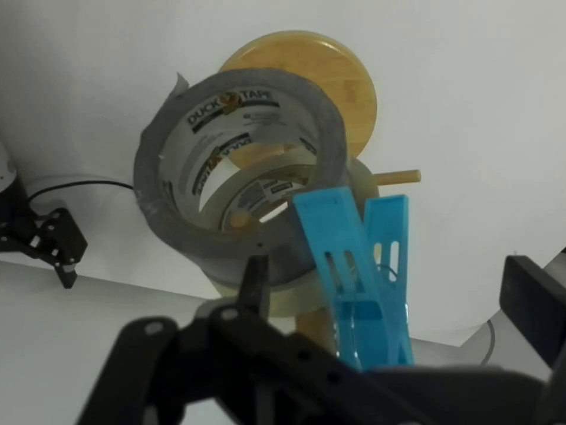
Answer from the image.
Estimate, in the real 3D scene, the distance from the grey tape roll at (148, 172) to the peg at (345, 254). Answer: The peg at (345, 254) lies at a distance from the grey tape roll at (148, 172) of about 94 mm.
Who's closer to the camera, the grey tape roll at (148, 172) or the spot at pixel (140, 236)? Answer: For the grey tape roll at (148, 172) versus the spot at pixel (140, 236), closer to the camera is the grey tape roll at (148, 172).
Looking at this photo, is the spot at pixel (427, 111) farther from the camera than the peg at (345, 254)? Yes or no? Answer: yes
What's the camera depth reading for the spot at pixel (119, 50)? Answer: Measured from the camera, the spot at pixel (119, 50) is 390 mm away.
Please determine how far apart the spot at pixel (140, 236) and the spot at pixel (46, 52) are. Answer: In the real scene, the spot at pixel (140, 236) and the spot at pixel (46, 52) are separated by 224 mm, point to point.
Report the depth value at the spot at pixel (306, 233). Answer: In this image, the depth of the spot at pixel (306, 233) is roughly 170 mm.
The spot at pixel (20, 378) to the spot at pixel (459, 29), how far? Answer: distance from the spot at pixel (20, 378) to the spot at pixel (459, 29) is roughly 589 mm
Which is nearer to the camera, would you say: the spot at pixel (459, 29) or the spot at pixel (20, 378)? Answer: Between the spot at pixel (459, 29) and the spot at pixel (20, 378), the one more in the foreground is the spot at pixel (459, 29).
